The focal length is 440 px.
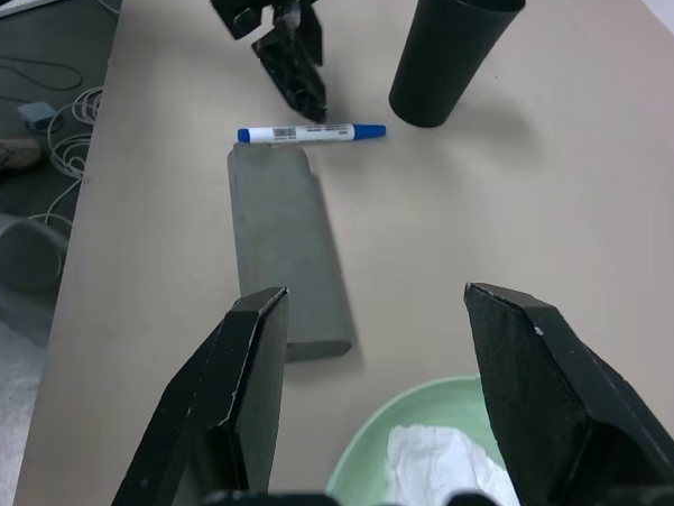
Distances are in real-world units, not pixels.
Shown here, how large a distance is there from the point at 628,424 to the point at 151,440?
2.36 inches

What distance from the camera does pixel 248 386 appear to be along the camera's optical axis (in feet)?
0.198

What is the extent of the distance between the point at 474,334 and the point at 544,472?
0.030 m

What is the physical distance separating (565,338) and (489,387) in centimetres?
2.3

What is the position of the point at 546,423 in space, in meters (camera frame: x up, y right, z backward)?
(-0.025, 0.031, -0.064)

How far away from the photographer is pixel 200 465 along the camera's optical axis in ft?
0.175

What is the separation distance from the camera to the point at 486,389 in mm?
86

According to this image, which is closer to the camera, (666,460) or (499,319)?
(666,460)

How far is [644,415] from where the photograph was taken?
5.7 cm

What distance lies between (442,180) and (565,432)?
10.06 inches

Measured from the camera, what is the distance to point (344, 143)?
0.982 feet

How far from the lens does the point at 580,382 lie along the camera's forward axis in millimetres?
59

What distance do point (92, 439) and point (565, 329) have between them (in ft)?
0.393

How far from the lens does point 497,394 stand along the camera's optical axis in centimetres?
8.0

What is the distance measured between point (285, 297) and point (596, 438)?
0.173 ft

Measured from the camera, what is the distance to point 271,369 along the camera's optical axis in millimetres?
74

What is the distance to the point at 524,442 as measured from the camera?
0.071 meters

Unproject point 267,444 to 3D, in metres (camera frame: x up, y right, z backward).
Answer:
(-0.032, -0.011, -0.072)

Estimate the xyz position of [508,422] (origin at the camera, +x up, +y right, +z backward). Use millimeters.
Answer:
(-29, 30, -76)
